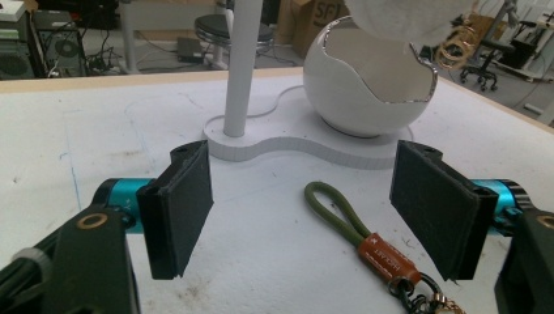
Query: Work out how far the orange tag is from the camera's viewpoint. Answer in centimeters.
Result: ~18.2 centimetres
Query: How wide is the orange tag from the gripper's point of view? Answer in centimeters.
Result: ~1.9 centimetres
